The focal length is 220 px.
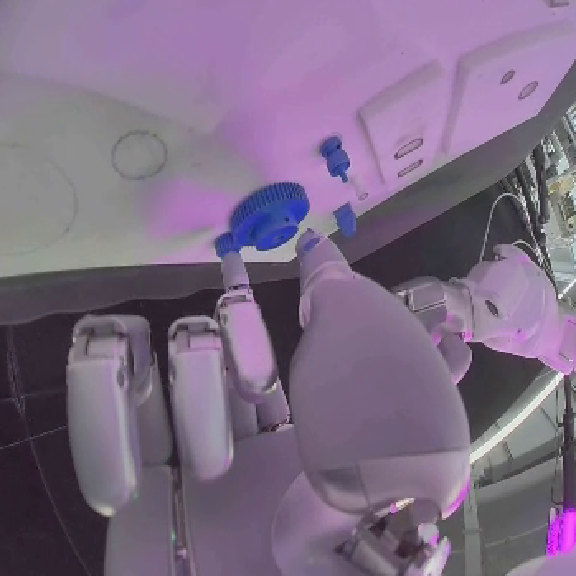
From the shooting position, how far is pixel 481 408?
0.83 m

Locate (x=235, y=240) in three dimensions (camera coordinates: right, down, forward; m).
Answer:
(-0.039, -0.028, 0.161)

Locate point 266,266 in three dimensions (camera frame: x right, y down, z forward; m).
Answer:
(-0.030, -0.024, 0.313)

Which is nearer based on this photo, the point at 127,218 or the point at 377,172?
the point at 127,218

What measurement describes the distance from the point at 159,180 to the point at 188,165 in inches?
0.60

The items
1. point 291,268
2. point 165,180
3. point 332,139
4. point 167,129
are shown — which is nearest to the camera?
point 167,129

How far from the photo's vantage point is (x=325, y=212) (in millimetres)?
216

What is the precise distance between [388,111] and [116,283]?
0.720 feet

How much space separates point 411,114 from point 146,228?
16.6cm

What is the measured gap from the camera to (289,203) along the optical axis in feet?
0.48

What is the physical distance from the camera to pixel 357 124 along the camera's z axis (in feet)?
0.37

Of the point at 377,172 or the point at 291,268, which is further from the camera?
the point at 291,268

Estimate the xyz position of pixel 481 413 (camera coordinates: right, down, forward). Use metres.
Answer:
(1.024, 0.527, 0.830)

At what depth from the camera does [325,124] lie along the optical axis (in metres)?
0.10

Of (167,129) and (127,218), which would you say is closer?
(167,129)

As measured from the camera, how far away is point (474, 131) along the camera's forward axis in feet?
0.46

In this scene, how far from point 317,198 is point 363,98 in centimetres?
9.1

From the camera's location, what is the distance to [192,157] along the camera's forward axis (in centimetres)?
8.9

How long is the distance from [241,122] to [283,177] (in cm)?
5.4

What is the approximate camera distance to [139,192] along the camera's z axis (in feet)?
0.29

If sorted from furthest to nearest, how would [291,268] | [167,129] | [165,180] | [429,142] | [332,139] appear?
[291,268]
[429,142]
[332,139]
[165,180]
[167,129]

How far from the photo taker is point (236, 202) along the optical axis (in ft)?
0.46

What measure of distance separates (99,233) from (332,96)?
131 millimetres
